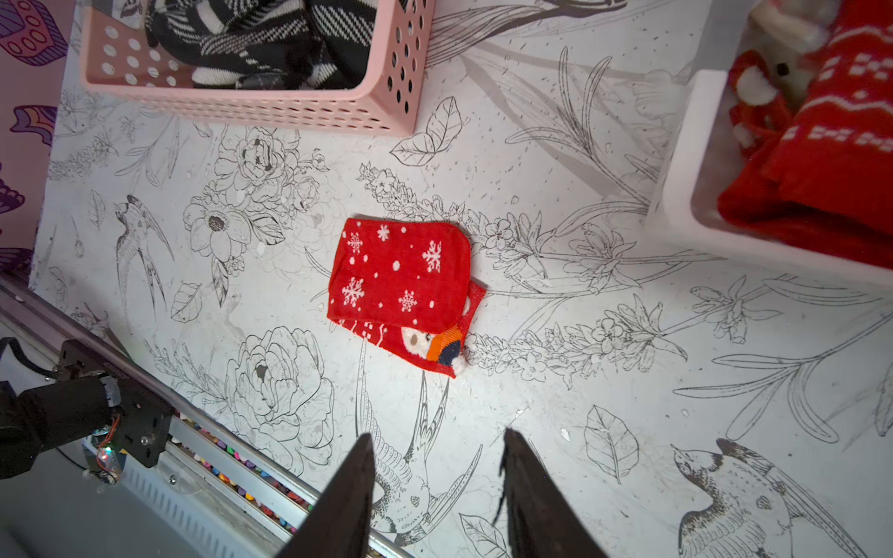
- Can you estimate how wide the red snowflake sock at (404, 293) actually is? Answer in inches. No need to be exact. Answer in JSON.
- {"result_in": 5}
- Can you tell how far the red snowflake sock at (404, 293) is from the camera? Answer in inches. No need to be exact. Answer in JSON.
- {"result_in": 10}
